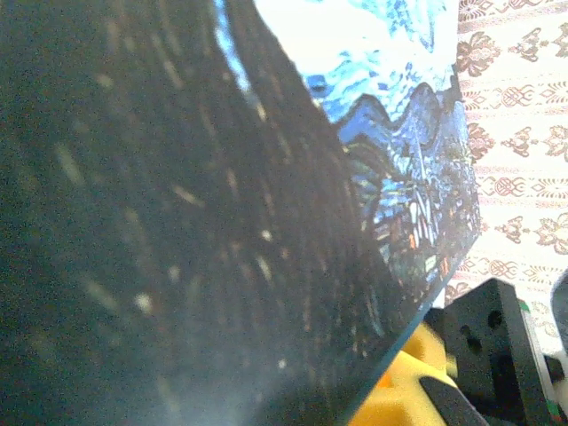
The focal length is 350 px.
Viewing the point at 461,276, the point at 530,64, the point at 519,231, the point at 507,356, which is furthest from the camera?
the point at 461,276

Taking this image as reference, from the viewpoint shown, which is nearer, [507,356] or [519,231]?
[507,356]

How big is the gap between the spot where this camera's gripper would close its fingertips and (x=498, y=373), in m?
0.065

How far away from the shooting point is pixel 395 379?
63 mm

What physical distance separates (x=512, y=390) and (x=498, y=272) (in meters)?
0.570

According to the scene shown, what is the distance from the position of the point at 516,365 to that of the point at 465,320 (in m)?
0.022

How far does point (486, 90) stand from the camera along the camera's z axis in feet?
1.810

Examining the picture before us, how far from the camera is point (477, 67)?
0.553m

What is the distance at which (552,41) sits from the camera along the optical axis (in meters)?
0.496

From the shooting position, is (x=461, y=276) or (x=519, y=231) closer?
(x=519, y=231)

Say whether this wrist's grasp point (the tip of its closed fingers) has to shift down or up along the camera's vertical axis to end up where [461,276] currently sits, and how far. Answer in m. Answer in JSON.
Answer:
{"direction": "down", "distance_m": 0.079}

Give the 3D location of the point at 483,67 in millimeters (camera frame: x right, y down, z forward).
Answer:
(314, -235, 549)

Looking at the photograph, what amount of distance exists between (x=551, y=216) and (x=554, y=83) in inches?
7.77

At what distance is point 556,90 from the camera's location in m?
0.503

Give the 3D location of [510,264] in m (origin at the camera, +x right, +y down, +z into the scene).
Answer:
(0.374, 0.084, 0.572)

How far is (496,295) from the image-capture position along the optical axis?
12.0 centimetres

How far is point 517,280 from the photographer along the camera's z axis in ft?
1.868

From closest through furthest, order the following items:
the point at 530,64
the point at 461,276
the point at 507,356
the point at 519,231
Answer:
the point at 507,356 → the point at 530,64 → the point at 519,231 → the point at 461,276

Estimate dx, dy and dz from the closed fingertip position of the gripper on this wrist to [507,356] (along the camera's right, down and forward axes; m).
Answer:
(0.065, 0.009, 0.011)

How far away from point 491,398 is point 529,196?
55.2 centimetres

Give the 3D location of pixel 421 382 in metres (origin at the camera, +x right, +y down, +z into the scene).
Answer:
(0.024, 0.030, 0.061)

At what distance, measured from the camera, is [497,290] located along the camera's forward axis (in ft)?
0.397

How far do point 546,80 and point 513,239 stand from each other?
247 millimetres

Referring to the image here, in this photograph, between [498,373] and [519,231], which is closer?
[498,373]

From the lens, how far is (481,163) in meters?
0.573

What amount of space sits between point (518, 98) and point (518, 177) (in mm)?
121
